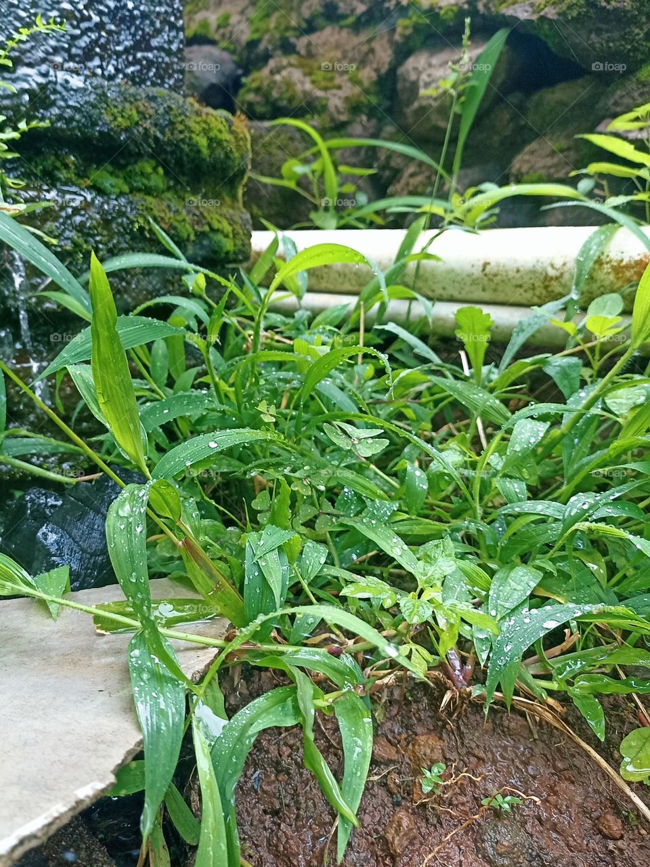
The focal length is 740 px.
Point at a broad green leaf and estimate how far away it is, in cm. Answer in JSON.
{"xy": [113, 369], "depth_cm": 37.8}
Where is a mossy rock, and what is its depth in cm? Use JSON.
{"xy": [151, 135], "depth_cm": 66.2}
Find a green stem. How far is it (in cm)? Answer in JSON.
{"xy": [585, 406], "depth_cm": 48.9}
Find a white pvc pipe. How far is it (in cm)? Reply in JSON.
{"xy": [438, 315], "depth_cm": 69.2}
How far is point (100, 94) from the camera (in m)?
0.639
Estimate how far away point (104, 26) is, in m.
0.685
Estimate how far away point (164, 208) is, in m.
0.670
